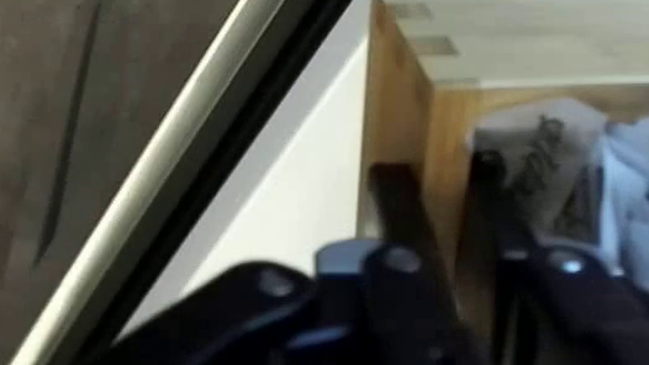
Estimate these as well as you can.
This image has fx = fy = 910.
Tell me the distance between pixel (378, 321) and pixel (397, 95). Answer in centimeters. No need to be exact. Answer: 7 cm
What is the true 3D distance from pixel (126, 247) to pixel (175, 260) in centimeters? No need to be exact. Answer: 3 cm
Tell me how far it is between pixel (37, 86) and pixel (608, 57). Answer in centimeters. No need to be exact. Answer: 122 cm
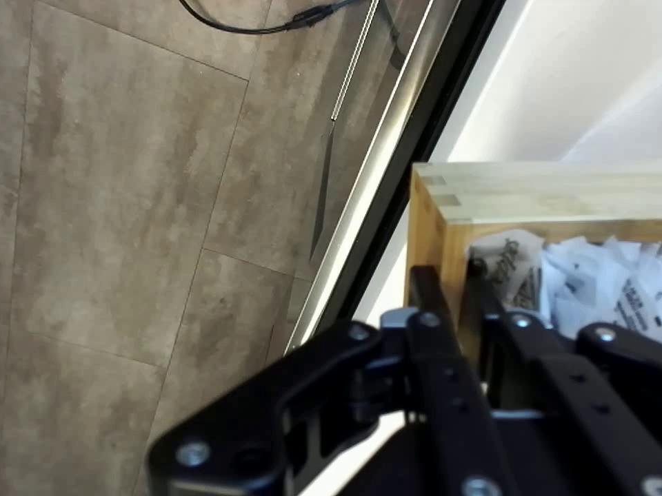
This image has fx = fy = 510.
Tell me the distance between pixel (401, 83) and pixel (316, 200). Answer in centimeters. No need to be exact. Answer: 93 cm
What is the true 3D distance from pixel (603, 240) to pixel (342, 78) in centimeters? No need to be exact. Answer: 104 cm
Tell me how far it is between pixel (212, 34) and pixel (290, 74). Answer in centimeters. No need to be exact. Answer: 18 cm
